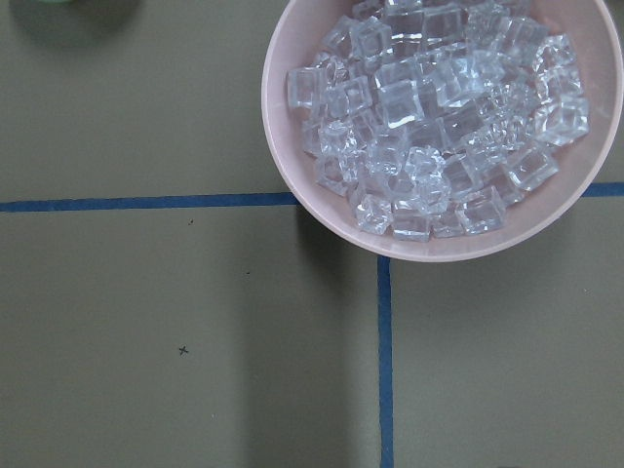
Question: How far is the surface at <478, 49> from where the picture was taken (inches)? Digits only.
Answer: 11.3

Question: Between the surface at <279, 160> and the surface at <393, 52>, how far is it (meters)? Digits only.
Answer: 0.110

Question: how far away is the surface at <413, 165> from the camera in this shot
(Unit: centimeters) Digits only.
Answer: 29.0

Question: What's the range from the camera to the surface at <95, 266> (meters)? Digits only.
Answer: 0.392

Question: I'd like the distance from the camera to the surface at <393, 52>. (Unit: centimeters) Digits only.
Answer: 30.0

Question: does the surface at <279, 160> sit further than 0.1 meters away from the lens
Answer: Yes.

